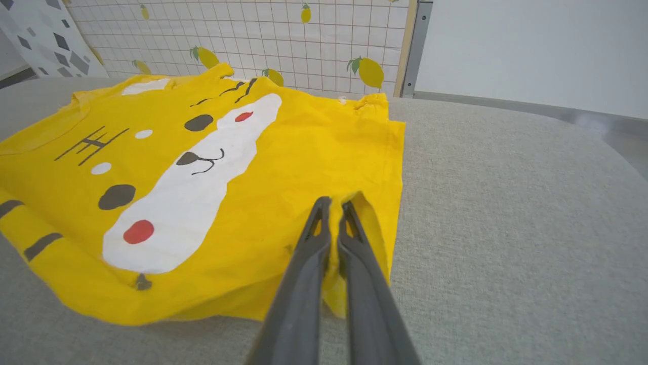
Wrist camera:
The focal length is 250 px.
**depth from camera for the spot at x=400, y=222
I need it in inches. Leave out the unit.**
7.5

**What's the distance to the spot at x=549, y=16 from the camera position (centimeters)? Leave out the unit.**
70.2

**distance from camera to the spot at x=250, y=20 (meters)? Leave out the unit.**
0.764

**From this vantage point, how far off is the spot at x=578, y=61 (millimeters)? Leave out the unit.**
755

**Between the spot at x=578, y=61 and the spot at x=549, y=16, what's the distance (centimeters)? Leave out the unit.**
18.6

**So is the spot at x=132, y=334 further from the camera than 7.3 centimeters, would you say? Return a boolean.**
true

